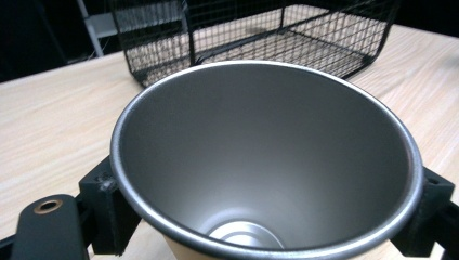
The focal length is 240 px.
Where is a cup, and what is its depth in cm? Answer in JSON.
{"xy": [265, 134], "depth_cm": 11.4}
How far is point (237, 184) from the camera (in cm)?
12.7
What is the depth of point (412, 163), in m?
0.062
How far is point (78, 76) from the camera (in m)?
0.359
